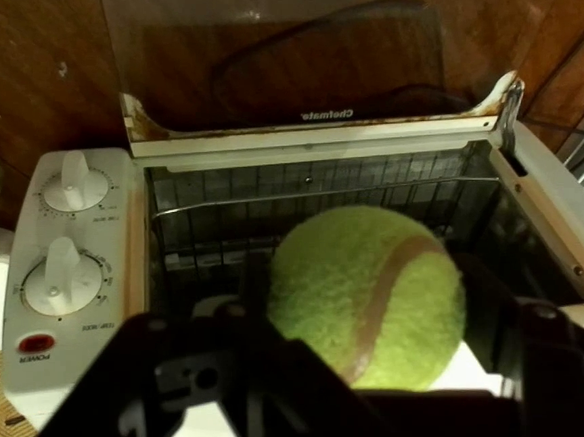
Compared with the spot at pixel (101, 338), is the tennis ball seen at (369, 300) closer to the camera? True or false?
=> True
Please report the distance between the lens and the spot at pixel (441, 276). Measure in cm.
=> Roughly 14.3 centimeters.
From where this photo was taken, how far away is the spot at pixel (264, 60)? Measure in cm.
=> Looks like 34.4 centimeters.
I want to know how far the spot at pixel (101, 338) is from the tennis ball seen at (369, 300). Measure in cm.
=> Straight line: 16.3 centimeters.
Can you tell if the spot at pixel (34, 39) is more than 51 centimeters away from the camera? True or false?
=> False
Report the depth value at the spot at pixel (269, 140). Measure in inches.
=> Around 14.2 inches.
